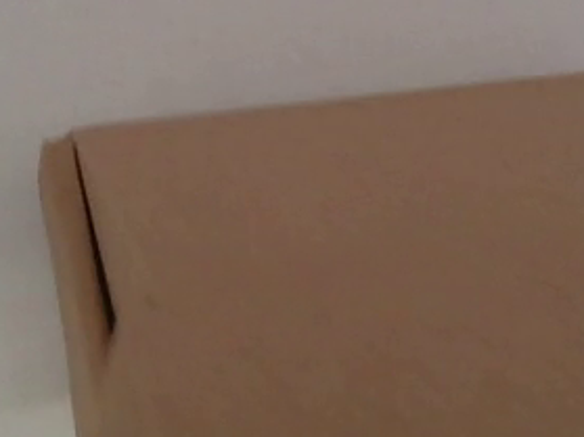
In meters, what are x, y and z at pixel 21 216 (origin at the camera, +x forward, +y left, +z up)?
(0.182, 0.060, 0.001)

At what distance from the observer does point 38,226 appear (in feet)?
0.599

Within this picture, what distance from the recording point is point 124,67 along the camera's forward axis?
191 millimetres

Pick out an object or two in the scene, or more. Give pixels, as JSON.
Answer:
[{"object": "paper box", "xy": [522, 318]}]

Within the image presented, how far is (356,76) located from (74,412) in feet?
0.342

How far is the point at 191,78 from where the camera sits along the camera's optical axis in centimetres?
19.5

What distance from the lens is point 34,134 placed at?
18.4 centimetres

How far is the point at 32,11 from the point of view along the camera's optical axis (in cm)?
18.6

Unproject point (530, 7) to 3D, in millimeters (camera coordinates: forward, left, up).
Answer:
(222, -66, 58)

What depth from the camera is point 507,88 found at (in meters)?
0.214

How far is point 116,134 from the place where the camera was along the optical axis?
182 mm

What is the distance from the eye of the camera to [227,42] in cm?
19.8

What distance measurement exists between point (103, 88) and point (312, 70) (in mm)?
51

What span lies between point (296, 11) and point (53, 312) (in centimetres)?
9.3
